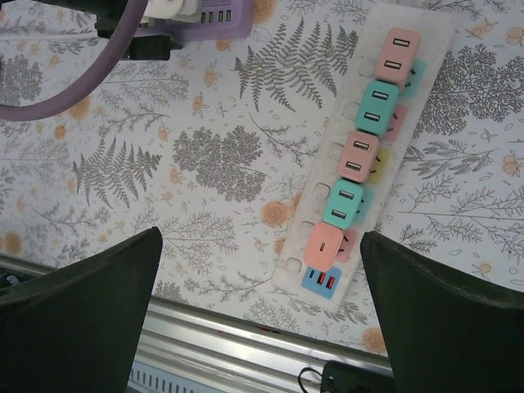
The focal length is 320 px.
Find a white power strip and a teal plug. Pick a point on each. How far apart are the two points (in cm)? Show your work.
White power strip: pixel (435, 26), depth ≈ 28.1 cm
Teal plug: pixel (381, 96), depth ≈ 26.0 cm
Difference in the image plane ≈ 8.9 cm
Depth difference = 28.1 - 26.0 = 2.1 cm
Total distance = sqrt(difference in the image plane^2 + depth difference^2) = sqrt(8.9^2 + 2.1^2) = 9.1 cm
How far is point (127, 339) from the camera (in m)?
0.11
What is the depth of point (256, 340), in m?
0.39
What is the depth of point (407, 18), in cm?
28.9
